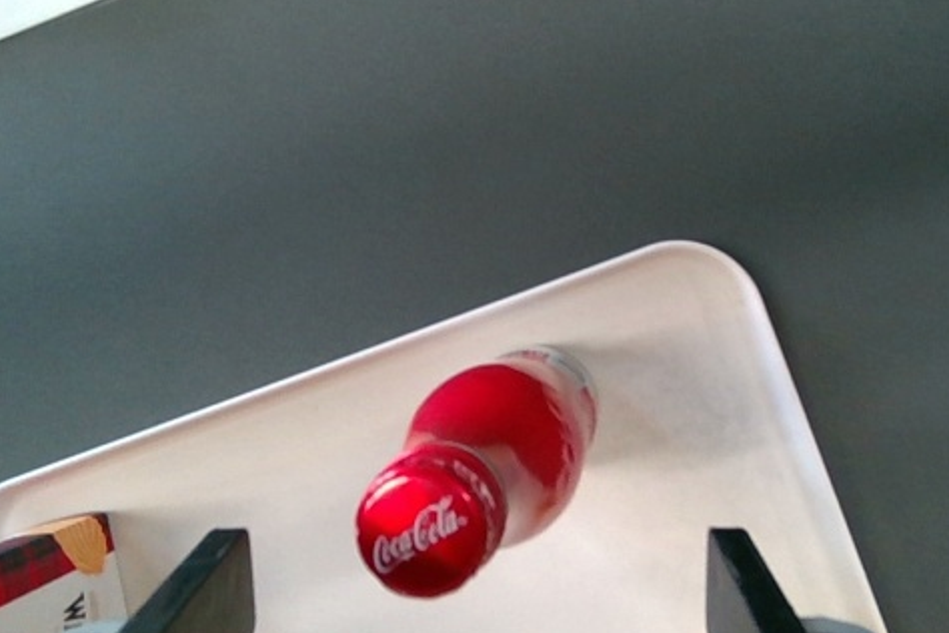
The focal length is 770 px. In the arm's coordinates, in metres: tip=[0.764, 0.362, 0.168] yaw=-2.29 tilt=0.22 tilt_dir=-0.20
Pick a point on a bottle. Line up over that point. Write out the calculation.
Bottle: pixel (481, 475)
Spot straight below the gripper: (471, 542)
Offset right in the image ≈ 0.002 m
Offset up in the image ≈ 0.012 m
Image right, in the arm's axes = (cos(yaw), sin(yaw)) = (cos(-2.29), sin(-2.29)) = (-0.659, -0.752)
Image up, in the arm's axes = (-sin(yaw), cos(yaw)) = (0.752, -0.659)
Move = offset right · image right + offset up · image up = 0.002 · (-0.659, -0.752) + 0.012 · (0.752, -0.659) = (0.008, -0.009) m
Goal = tip + move = (0.764, 0.362) + (0.008, -0.009) = (0.772, 0.353) m
Distance to move = √(0.008² + (-0.009)²) = 0.012 m
Lined up before moving (within 0.02 m)? 0.012 < 0.02, so yes
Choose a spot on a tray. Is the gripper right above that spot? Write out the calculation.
Tray: pixel (731, 399)
Spot straight below the gripper: (471, 542)
Offset right in the image ≈ 0.077 m
Offset up in the image ≈ 0.011 m
Image right, in the arm's axes = (cos(yaw), sin(yaw)) = (cos(-2.29), sin(-2.29)) = (-0.659, -0.752)
Image up, in the arm's axes = (-sin(yaw), cos(yaw)) = (0.752, -0.659)
Move = offset right · image right + offset up · image up = 0.077 · (-0.659, -0.752) + 0.011 · (0.752, -0.659) = (-0.042, -0.065) m
Goal = tip + move = (0.764, 0.362) + (-0.042, -0.065) = (0.722, 0.297) m
Distance to move = √((-0.042)² + (-0.065)²) = 0.077 m
Lined up (within 0.02 m)? 0.077 ≥ 0.02, so no
